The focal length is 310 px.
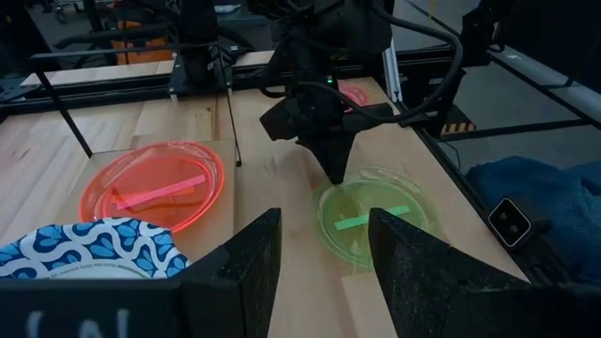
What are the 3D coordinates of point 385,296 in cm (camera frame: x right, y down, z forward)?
(2.5, 3.8, 9.1)

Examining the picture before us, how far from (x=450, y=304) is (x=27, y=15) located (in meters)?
3.549

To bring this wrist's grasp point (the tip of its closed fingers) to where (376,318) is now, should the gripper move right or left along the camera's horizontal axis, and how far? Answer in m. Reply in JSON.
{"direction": "right", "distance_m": 0.062}

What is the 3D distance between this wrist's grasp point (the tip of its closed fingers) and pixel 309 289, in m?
0.235

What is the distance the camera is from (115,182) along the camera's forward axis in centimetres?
35.7

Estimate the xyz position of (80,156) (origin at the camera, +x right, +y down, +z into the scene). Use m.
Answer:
(-0.358, -0.025, 0.484)

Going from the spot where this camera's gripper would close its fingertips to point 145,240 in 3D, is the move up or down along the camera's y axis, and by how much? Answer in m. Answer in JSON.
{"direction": "down", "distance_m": 0.036}

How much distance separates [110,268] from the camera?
24.9cm

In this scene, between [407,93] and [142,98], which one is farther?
[407,93]

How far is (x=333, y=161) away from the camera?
1.333 feet

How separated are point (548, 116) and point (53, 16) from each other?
503.9 centimetres

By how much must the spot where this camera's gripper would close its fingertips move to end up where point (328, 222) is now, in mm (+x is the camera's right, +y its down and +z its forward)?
(22, 45, 273)

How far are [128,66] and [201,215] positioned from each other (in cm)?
57.1

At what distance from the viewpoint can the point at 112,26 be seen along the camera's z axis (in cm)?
227.0

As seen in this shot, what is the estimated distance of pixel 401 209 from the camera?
0.395 meters

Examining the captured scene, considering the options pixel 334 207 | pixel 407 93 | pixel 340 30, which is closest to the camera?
pixel 340 30

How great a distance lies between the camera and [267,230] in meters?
0.085

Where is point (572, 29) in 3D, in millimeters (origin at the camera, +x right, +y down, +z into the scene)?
(1920, -1012, 2145)

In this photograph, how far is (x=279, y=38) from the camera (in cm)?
37.2

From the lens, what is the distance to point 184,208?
34.2cm

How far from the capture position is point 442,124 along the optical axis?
0.752m

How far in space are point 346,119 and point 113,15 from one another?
2.603 metres

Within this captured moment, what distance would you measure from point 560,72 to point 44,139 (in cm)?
304.4

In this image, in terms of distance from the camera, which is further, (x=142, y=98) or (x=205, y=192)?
(x=142, y=98)

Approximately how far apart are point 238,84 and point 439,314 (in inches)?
24.46

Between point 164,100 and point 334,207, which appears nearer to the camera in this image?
point 334,207

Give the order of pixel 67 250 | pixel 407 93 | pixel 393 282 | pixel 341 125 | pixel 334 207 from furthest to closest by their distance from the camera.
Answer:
1. pixel 407 93
2. pixel 334 207
3. pixel 341 125
4. pixel 67 250
5. pixel 393 282
